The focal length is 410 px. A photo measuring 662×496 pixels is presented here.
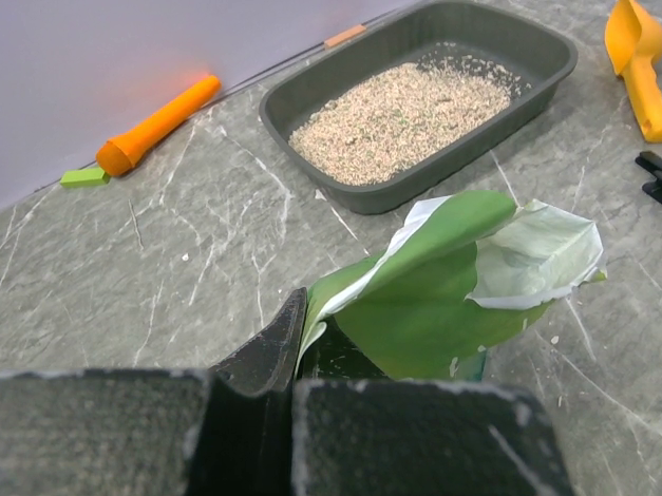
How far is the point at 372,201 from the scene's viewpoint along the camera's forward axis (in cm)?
43.7

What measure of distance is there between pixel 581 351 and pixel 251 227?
0.361 metres

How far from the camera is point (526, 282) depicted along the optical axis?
7.01 inches

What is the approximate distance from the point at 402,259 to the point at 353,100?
0.513 meters

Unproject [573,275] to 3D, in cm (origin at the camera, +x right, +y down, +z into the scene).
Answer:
(10.6, 1.2, 17.9)

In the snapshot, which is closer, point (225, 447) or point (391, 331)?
point (225, 447)

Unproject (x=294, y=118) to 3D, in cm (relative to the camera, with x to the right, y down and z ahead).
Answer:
(-5.2, -18.1, 57.9)

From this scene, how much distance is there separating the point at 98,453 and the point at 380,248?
42.2 centimetres

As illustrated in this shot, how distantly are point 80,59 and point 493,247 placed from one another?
24.92 inches

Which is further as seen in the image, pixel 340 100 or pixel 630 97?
pixel 340 100

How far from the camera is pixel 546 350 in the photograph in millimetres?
352

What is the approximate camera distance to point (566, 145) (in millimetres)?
477

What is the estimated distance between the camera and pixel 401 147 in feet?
1.701

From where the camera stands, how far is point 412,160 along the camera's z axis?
0.505m

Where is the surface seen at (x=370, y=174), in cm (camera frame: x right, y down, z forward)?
(4.7, -8.9, 50.4)

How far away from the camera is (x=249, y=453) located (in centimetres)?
5.3

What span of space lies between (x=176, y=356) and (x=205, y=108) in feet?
1.387

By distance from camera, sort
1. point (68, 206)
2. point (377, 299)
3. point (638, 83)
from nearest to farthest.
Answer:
point (377, 299) → point (638, 83) → point (68, 206)

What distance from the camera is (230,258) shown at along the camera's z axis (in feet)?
1.567

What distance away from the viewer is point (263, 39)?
689mm

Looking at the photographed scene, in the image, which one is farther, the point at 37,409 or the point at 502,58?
the point at 502,58

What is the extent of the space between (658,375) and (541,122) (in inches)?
12.30

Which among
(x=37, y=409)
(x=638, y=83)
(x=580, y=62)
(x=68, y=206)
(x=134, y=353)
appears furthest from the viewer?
(x=68, y=206)
